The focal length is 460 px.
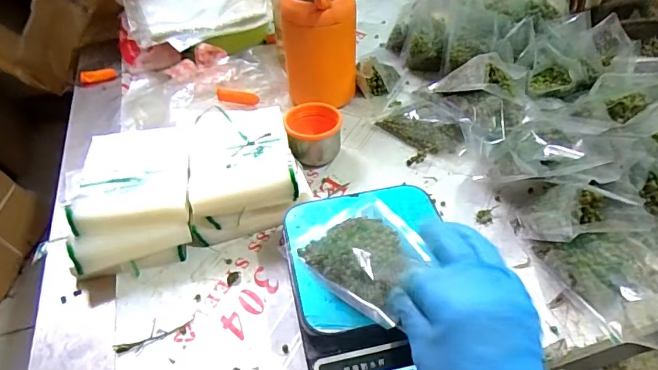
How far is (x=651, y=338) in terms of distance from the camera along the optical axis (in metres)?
0.381

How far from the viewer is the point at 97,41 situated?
86.4cm

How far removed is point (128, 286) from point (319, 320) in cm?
21.1

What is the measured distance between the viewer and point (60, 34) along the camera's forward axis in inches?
32.29

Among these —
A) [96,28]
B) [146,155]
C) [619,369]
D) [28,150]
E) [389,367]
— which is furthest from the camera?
[28,150]

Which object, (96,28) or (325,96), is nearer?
(325,96)

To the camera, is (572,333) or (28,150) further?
(28,150)

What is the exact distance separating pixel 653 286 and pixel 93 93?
2.465 feet

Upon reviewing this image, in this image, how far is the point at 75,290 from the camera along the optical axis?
1.483 ft

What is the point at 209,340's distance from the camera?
0.413 m

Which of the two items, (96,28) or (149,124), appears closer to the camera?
(149,124)

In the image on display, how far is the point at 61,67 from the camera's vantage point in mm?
828

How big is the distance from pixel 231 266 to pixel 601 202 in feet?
1.204

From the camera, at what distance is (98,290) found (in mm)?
452

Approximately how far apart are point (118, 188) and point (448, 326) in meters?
0.369

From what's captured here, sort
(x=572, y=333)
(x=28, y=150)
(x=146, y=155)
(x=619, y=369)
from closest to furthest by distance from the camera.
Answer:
(x=572, y=333), (x=146, y=155), (x=619, y=369), (x=28, y=150)

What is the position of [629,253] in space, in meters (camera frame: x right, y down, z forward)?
(0.266, 0.061, 0.410)

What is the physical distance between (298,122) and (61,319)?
0.331 metres

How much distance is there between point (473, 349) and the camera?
273 mm

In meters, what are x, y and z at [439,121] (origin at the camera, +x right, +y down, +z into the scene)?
(0.141, -0.081, 0.587)

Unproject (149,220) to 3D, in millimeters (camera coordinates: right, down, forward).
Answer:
(-184, 37, 473)

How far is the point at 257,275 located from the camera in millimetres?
462

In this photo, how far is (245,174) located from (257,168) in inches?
0.56
